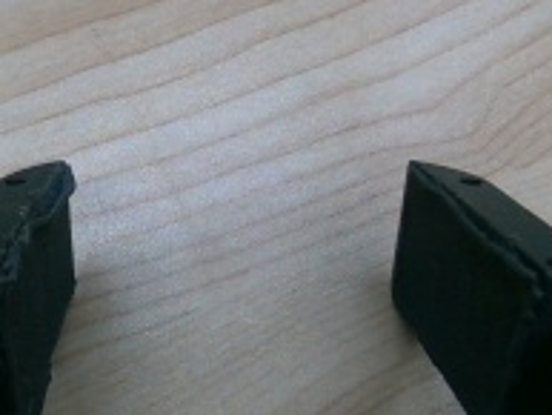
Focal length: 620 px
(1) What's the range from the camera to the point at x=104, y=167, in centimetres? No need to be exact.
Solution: 11
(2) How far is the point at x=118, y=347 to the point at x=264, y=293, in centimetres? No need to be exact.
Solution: 3
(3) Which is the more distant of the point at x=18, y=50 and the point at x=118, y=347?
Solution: point at x=18, y=50
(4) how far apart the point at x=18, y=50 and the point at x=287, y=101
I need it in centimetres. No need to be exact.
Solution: 6
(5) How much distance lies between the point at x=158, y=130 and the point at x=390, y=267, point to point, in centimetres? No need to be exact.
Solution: 5
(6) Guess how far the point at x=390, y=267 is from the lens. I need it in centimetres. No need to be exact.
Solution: 11
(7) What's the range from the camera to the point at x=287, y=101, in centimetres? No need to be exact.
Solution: 13
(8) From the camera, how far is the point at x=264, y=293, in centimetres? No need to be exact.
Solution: 11
